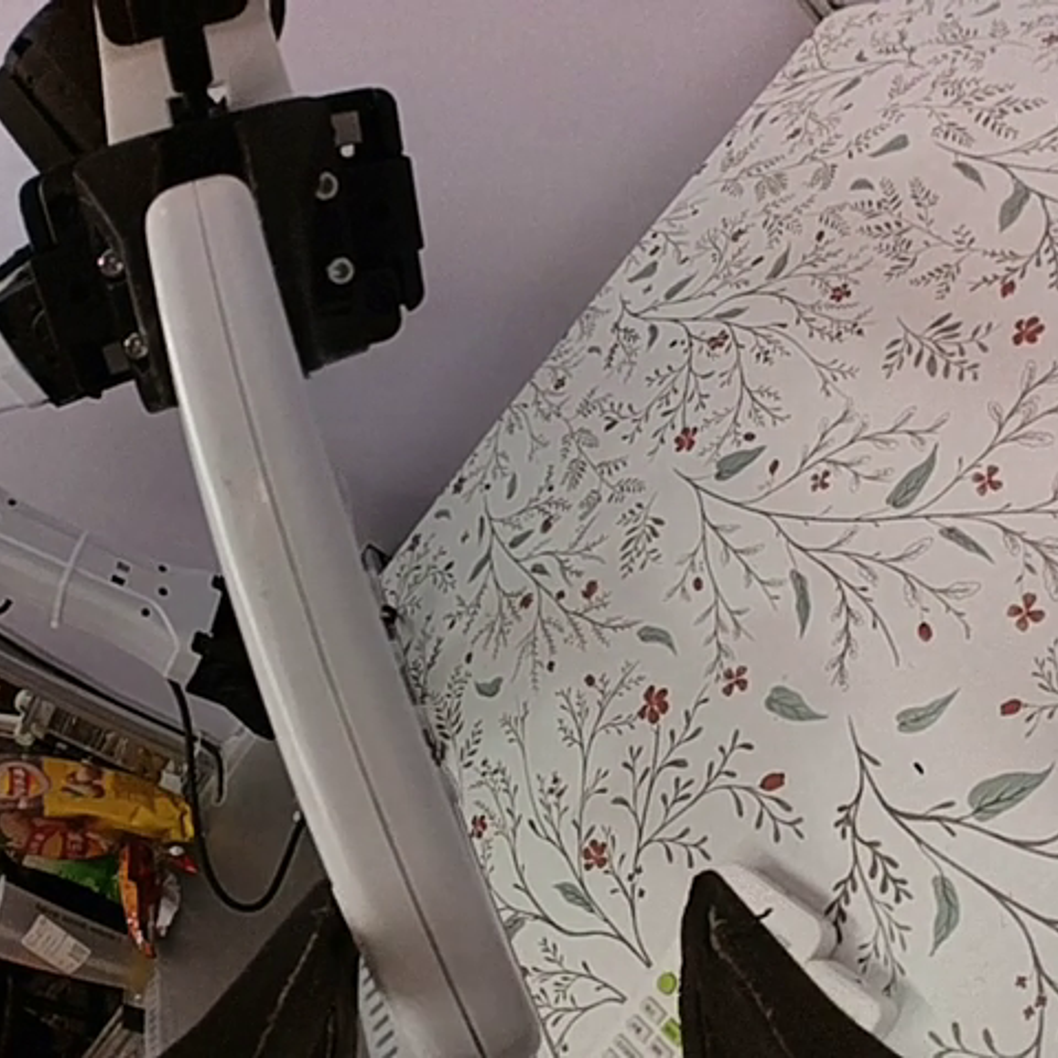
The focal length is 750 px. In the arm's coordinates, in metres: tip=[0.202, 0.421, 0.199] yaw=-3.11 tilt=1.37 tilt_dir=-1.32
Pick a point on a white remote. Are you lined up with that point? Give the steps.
White remote: at (657, 1012)
Going straight down, the gripper lands at: (515, 909)
Gap right in the picture: about -0.106 m, ignoring height (the point only appears right of the landing spot because of the viewpoint)
Gap up in the picture: about 0.019 m, ignoring height (the point only appears below the landing spot because of the viewpoint)
Picture right, in the arm's axes = (cos(yaw), sin(yaw)) = (cos(-3.11), sin(-3.11)) = (-1.000, -0.032)
Picture up, in the arm's axes = (-sin(yaw), cos(yaw)) = (0.032, -1.000)
Move = gap right * picture right + gap up * picture up = -0.106 * (-1.000, -0.032) + 0.019 * (0.032, -1.000) = (0.107, -0.016) m
New position = tip + move = (0.202, 0.421) + (0.107, -0.016) = (0.309, 0.405) m
Length of the move = sqrt(0.107^2 + (-0.016)^2) = 0.108 m
Lined up (within 0.02 m)? 0.108 >= 0.02, so no
